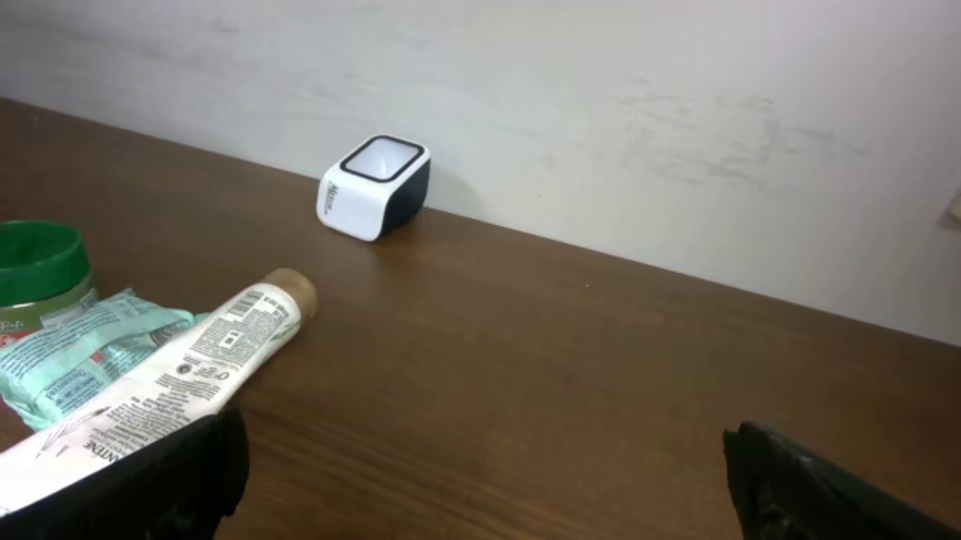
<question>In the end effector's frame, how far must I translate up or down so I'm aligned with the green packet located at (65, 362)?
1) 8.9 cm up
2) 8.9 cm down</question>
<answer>2</answer>
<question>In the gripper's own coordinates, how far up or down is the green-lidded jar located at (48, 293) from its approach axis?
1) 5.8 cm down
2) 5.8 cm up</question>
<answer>1</answer>
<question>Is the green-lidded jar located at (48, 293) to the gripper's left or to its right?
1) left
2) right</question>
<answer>1</answer>
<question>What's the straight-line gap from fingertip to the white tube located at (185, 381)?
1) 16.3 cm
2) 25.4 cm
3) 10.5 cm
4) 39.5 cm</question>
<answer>2</answer>
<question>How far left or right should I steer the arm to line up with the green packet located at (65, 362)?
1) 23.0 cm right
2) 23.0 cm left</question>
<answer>2</answer>
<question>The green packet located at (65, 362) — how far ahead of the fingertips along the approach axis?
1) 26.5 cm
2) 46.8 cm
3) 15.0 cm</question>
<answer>3</answer>
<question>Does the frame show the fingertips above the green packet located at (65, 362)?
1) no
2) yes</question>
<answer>1</answer>
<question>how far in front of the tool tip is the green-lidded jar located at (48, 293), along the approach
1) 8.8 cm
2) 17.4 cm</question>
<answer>2</answer>
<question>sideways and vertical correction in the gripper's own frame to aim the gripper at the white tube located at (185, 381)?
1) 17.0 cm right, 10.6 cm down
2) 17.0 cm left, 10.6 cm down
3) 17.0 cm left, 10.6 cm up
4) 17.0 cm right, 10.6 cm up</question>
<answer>2</answer>
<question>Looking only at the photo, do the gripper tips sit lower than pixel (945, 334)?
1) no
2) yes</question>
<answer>2</answer>
